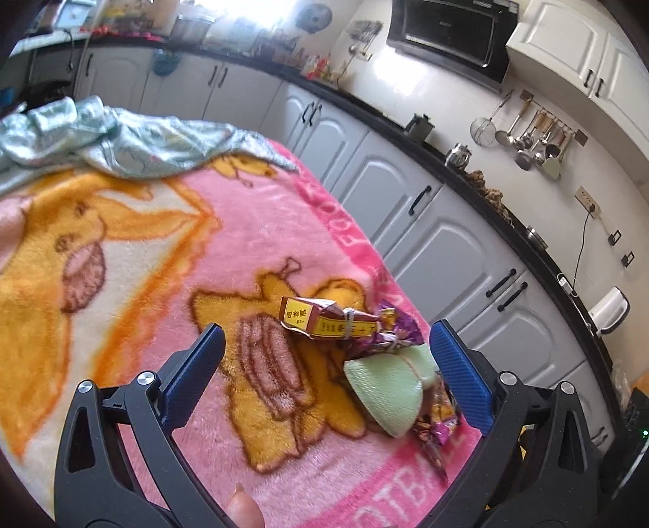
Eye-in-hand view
<question>From this vantage point, how far off is the surface at (336, 198)? Answer in a sentence.</question>
<answer>The depth of the surface at (336, 198) is 110.4 cm.</answer>
<question>Looking at this photo, what's the depth of the surface at (328, 154)? Answer in a sentence.</question>
<answer>From the lens, the surface at (328, 154) is about 110.9 cm away.</answer>
<question>For this photo, is the surface at (317, 103) or the surface at (403, 208) closer to the camera? Answer in a sentence.</question>
<answer>Between the surface at (317, 103) and the surface at (403, 208), the one that comes first in depth is the surface at (403, 208).</answer>
<question>between the surface at (424, 201) and the surface at (372, 347) which is further from camera
Answer in a sentence.</question>
<answer>As for the surface at (424, 201) and the surface at (372, 347), the farther away is the surface at (424, 201).</answer>
<question>Say the depth of the surface at (381, 270). Answer in a sentence.</question>
<answer>The surface at (381, 270) has a depth from the camera of 36.2 cm.</answer>
<question>What's the as-the-crow-flies distance from the surface at (381, 270) to the surface at (328, 154)? Answer in a sentence.</question>
<answer>The surface at (328, 154) lies at a distance from the surface at (381, 270) of about 90.5 cm.</answer>
<question>Please compute the straight-line distance between the surface at (372, 347) and the surface at (403, 208). Answer in a sentence.</question>
<answer>The vector from the surface at (372, 347) to the surface at (403, 208) has a length of 75.5 cm.</answer>
